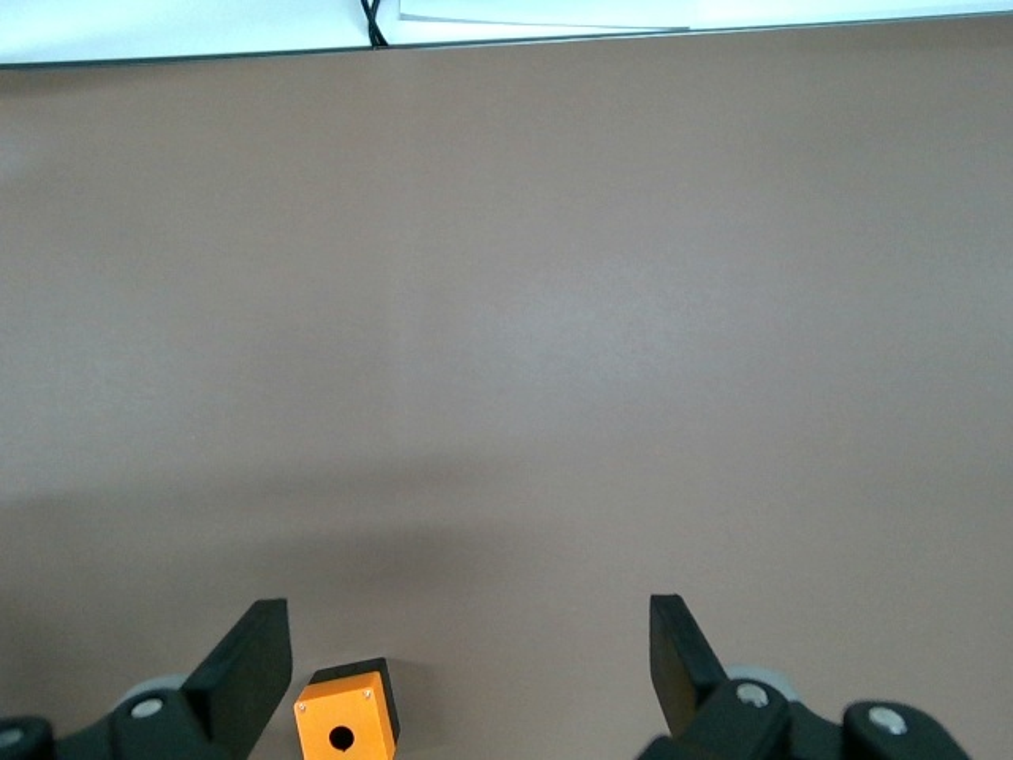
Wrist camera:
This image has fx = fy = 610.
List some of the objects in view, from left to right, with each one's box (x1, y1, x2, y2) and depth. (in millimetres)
1. orange and black box: [294, 659, 400, 760]; 534 mm
2. white paper sheet: [377, 0, 654, 44]; 586 mm

